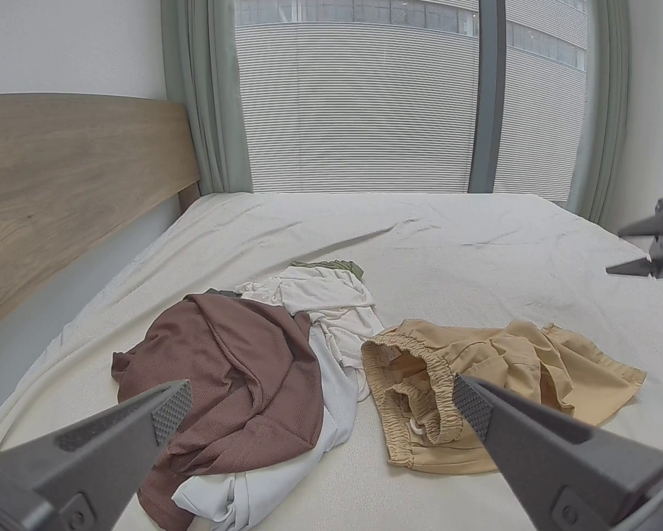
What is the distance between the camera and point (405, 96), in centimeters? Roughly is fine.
133 cm.

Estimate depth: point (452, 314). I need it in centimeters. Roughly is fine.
55 cm.

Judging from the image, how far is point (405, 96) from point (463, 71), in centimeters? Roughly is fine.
40 cm.

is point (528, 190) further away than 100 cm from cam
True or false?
True.

